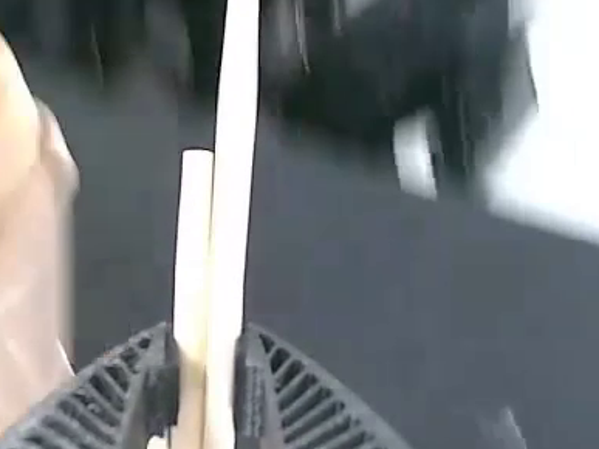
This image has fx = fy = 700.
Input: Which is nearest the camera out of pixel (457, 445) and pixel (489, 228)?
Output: pixel (457, 445)
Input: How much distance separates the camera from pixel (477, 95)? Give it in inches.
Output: 38.7
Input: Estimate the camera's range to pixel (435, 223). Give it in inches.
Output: 18.3
